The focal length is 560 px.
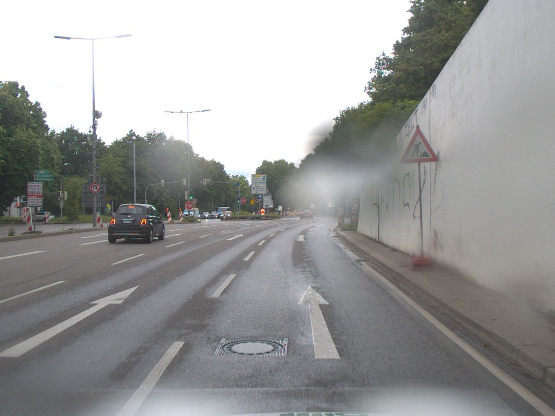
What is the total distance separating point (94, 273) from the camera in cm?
1241

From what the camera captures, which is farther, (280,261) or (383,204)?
(383,204)

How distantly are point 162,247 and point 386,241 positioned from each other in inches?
305

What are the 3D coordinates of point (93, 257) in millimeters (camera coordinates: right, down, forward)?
(-5187, 1330, 15979)

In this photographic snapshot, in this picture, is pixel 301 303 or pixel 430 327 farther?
pixel 301 303

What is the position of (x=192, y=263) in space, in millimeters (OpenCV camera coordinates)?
(-2188, 1362, 14584)

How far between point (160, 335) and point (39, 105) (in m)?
77.7

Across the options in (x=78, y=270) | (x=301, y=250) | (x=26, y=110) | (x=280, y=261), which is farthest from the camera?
(x=26, y=110)

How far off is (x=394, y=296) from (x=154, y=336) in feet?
14.4

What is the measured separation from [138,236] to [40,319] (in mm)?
13405

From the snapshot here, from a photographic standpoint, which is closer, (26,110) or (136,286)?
(136,286)

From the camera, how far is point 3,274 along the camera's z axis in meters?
12.1

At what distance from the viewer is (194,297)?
9.30 meters

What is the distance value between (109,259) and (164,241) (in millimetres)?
7278

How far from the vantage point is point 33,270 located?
12.6 metres

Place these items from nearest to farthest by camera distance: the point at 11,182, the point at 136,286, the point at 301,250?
1. the point at 136,286
2. the point at 301,250
3. the point at 11,182

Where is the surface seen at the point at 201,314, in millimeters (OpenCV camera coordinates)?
(-1064, 1423, 7912)

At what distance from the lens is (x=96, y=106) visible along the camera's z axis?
34932 mm

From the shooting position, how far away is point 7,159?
237 ft

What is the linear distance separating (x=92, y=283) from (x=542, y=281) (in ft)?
26.1

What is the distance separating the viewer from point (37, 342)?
6.26 metres

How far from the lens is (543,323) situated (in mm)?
6408

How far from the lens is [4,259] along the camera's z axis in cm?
1482
